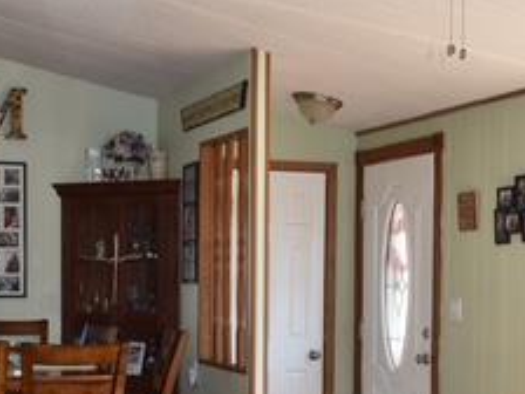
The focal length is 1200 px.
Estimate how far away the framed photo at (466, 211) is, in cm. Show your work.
Opposite edges: (468, 190), (468, 233)
Real span: about 21.6 cm
Span in the image = 233 - 190 = 43 px
Distance from the camera = focal length * real span / span in the image = 1200 * 21.6 / 43 = 602.8 cm
